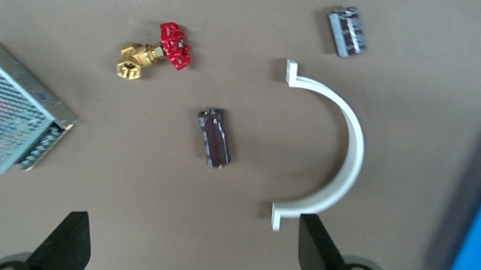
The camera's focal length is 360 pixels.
Question: sideways move needed to align with the electrolytic capacitor in mm?
Answer: right by 10

Question: Would moving the gripper 100 millimeters in its pointing direction leave it still before the electrolytic capacitor?
Answer: yep

